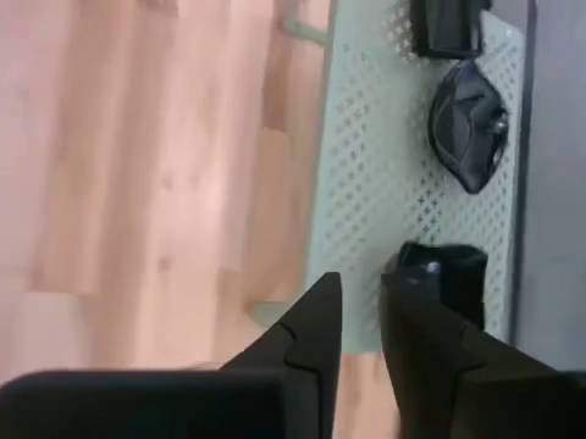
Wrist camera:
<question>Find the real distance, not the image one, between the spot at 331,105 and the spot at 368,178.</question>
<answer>6.4 cm.</answer>
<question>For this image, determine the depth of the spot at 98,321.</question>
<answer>35.5 cm.</answer>
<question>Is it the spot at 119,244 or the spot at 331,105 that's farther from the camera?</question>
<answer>The spot at 119,244.</answer>
